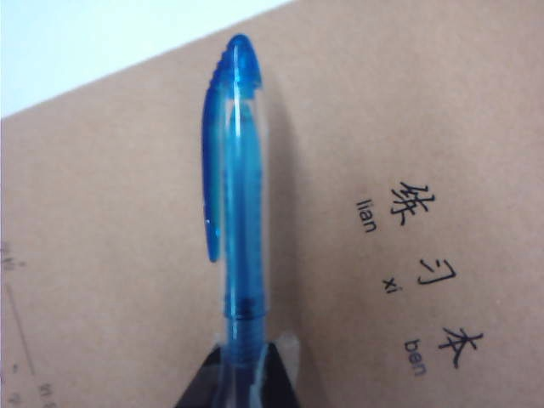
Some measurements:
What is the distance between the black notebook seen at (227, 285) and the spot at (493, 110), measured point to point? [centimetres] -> I don't see the black notebook anywhere in the frame.
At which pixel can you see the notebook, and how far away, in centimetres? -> (408, 110), 12.3 centimetres
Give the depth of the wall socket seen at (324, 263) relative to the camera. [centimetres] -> The camera can't see the wall socket from here.
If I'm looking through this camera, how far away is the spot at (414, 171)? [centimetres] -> 12.2 centimetres
